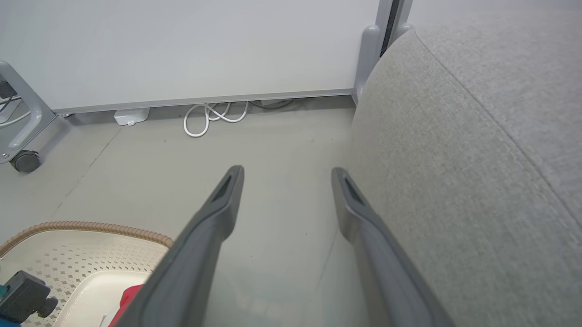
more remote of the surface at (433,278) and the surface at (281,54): The surface at (281,54).
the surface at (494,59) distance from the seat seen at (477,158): 90 mm.
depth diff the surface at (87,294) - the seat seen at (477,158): 239 mm.
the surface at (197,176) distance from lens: 547 mm.
